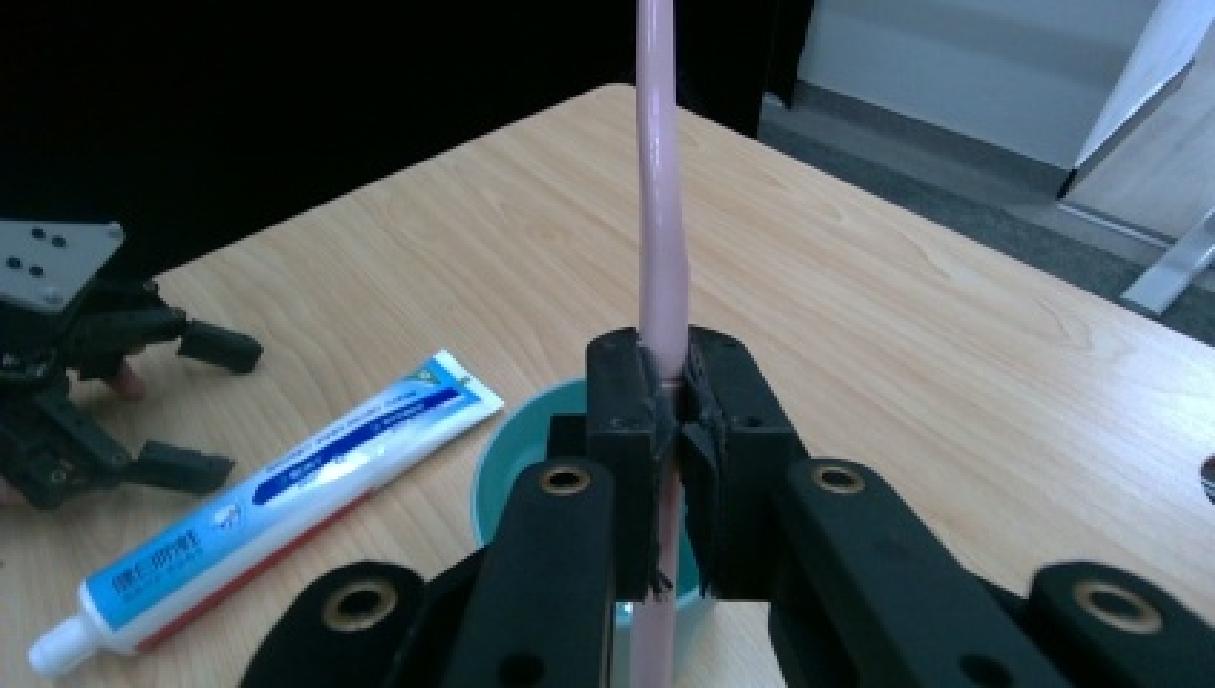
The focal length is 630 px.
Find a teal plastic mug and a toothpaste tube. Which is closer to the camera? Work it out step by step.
Teal plastic mug: pixel (517, 448), depth ≈ 21.7 cm
Toothpaste tube: pixel (176, 577), depth ≈ 25.5 cm
Comparison: 21.7 < 25.5
Answer: teal plastic mug
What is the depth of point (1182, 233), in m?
1.299
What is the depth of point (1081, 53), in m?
1.240
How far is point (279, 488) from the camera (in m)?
0.281
